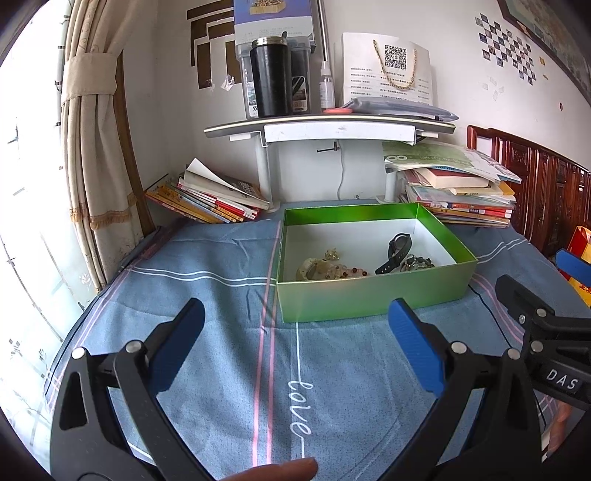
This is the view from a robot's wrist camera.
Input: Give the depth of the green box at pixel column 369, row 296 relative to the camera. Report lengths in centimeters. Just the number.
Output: 25.7
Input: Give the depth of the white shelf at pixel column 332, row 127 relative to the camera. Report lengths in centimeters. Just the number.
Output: 31.5
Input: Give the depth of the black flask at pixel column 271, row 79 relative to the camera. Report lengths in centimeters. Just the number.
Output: 32.6
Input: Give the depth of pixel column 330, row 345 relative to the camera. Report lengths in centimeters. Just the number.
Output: 24.8
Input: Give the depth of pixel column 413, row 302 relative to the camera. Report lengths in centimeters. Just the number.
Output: 26.7
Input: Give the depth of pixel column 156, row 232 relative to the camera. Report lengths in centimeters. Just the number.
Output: 50.2
